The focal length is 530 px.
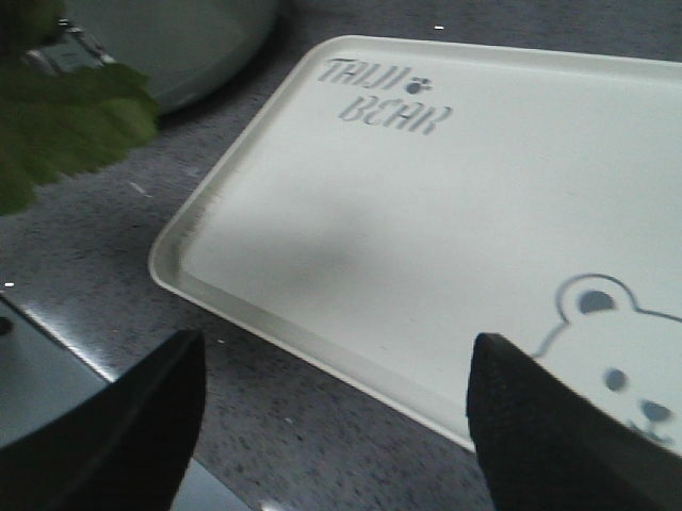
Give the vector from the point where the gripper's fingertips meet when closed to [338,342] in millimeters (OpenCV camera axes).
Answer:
(-2, 27, 172)

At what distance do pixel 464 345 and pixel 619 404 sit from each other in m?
0.07

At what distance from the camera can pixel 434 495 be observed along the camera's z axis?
0.24 m

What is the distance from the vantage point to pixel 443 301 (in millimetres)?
289

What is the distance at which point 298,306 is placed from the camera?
0.31m

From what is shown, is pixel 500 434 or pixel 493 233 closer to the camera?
pixel 500 434

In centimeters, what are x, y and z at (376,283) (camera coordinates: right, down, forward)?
(2.0, 2.6, 30.7)

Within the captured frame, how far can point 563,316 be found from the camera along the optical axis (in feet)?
0.87

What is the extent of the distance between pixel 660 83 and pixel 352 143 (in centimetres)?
20.0

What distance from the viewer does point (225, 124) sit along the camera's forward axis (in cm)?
45.5

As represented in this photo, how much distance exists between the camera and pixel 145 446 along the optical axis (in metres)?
0.09

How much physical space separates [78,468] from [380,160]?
318mm

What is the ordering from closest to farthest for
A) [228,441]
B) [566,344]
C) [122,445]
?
1. [122,445]
2. [566,344]
3. [228,441]

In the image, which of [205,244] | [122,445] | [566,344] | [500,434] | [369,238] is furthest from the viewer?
[205,244]

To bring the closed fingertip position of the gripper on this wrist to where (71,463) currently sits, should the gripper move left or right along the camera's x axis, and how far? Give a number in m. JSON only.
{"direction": "left", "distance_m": 0.034}

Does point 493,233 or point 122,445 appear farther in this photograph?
point 493,233

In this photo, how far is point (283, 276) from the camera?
0.33 metres

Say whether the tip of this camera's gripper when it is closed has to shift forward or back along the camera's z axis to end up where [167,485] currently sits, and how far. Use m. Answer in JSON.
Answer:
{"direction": "back", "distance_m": 0.024}

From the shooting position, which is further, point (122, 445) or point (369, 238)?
point (369, 238)

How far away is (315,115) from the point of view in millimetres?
420

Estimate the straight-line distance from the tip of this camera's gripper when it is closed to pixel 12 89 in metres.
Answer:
0.15

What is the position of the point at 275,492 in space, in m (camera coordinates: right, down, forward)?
(-0.032, 0.124, 0.262)

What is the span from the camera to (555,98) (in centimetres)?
35.3

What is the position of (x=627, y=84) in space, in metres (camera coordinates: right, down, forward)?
(0.183, -0.100, 0.342)

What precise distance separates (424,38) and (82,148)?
1.077ft

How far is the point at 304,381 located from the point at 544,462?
0.22 m

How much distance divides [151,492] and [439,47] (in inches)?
15.41
